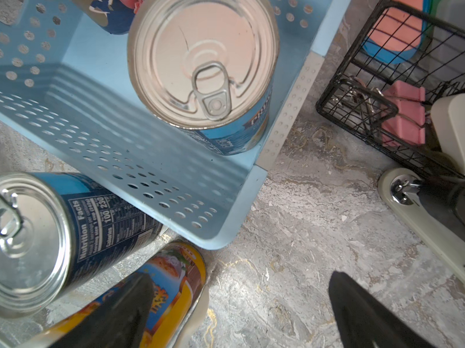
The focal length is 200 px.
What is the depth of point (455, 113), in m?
0.153
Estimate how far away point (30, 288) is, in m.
0.123
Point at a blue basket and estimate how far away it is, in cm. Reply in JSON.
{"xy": [80, 111], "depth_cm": 23.9}
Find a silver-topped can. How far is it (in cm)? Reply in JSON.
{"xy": [204, 47], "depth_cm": 11.2}
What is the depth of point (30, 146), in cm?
25.1
